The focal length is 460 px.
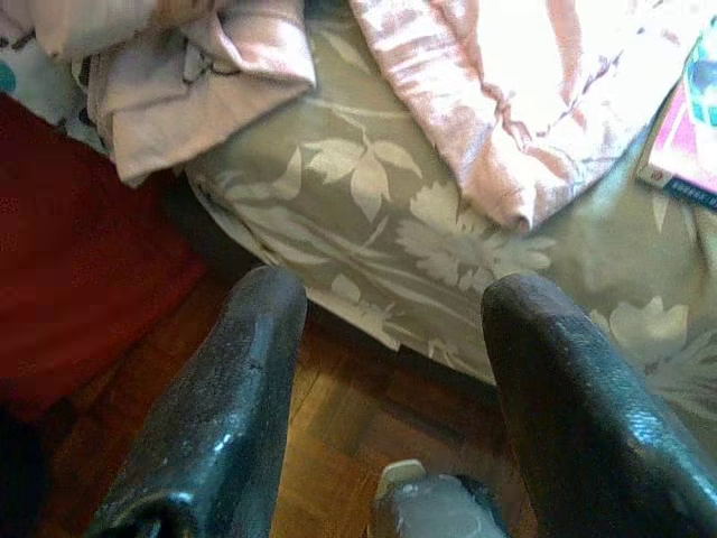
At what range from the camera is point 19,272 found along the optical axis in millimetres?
482

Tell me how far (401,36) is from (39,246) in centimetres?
44.1

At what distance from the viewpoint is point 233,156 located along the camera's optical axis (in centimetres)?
35.1

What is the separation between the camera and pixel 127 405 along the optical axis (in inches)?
25.39

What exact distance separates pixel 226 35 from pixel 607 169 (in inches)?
10.43

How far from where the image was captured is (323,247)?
1.315 ft

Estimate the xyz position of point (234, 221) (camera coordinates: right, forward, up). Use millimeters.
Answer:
(-127, 449, 48)

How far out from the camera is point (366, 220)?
1.119 feet

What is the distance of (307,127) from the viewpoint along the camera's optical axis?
32.5 cm

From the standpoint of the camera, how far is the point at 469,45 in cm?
30.1

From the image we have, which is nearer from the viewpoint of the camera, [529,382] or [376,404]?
[529,382]

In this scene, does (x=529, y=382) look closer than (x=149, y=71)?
Yes

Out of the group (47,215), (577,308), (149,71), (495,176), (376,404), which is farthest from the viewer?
(376,404)

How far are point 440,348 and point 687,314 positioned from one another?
0.713 feet

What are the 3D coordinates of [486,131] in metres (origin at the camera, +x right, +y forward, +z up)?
(0.078, 0.287, 0.088)

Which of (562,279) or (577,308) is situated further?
(562,279)

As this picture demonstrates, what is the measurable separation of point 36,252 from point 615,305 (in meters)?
0.557

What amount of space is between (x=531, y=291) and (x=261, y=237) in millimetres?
369

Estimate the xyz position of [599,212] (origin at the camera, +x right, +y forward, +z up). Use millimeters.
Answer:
(149, 284, 36)

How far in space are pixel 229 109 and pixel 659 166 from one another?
28.5 cm

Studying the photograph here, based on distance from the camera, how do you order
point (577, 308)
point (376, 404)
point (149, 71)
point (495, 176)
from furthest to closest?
point (376, 404), point (149, 71), point (495, 176), point (577, 308)

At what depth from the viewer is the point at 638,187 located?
0.924 ft

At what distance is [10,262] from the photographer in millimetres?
471
